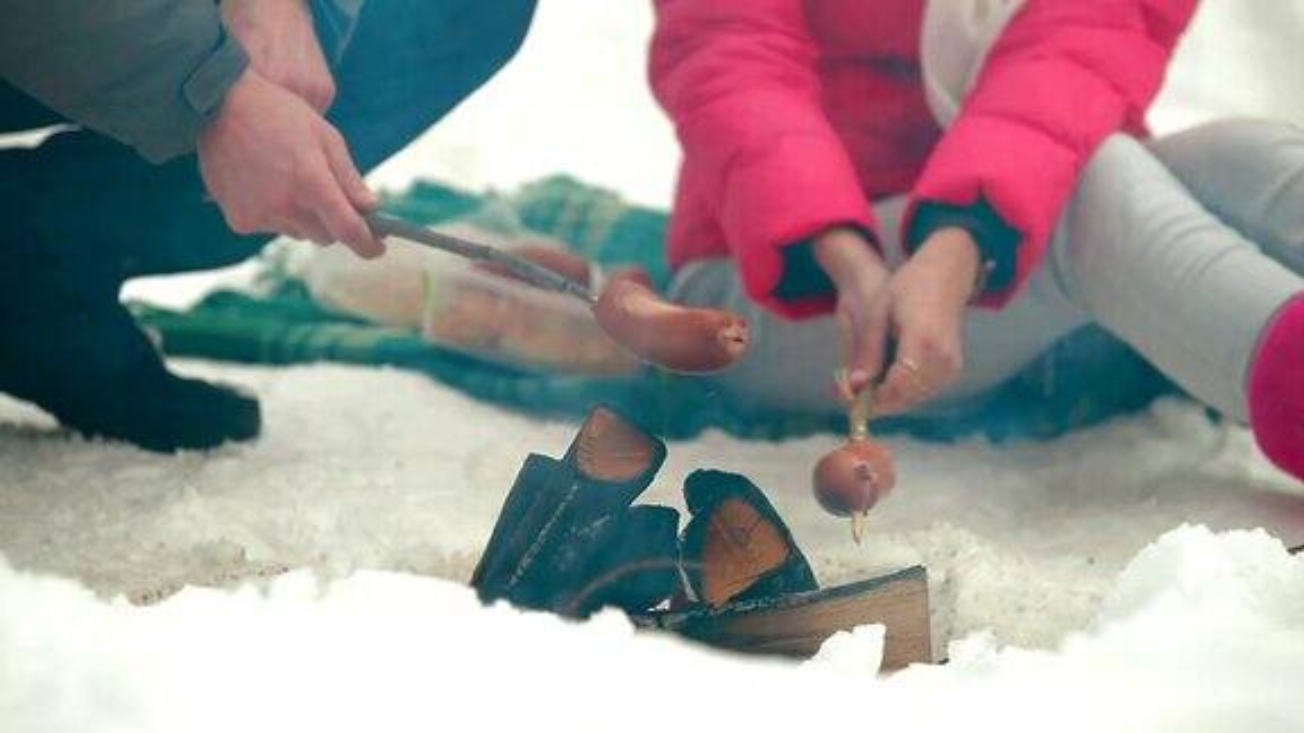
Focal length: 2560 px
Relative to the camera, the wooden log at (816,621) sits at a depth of 1.9 m.
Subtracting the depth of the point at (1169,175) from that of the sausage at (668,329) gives -0.4 m.
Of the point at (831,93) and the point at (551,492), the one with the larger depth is the point at (831,93).
